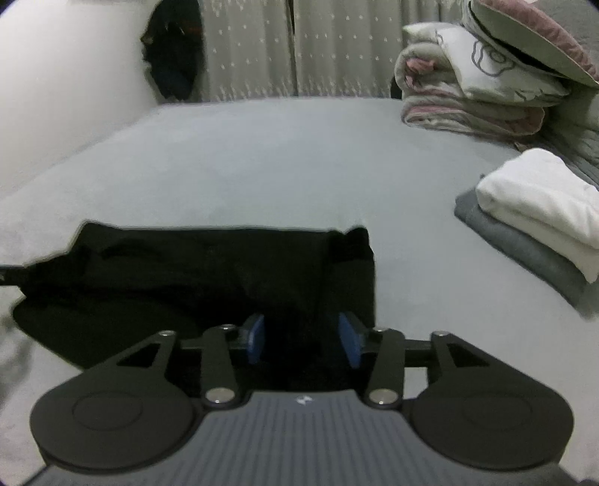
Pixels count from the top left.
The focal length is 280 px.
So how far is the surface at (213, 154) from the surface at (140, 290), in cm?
My estimate is 42.3 centimeters.

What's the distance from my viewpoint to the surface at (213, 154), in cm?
53.6 centimeters or so.

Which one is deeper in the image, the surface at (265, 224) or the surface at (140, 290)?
The surface at (265, 224), by depth.

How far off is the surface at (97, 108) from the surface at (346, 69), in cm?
About 211.2 centimeters, straight-line.

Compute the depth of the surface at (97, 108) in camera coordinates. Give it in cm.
It's roughly 158.1 centimeters from the lens.

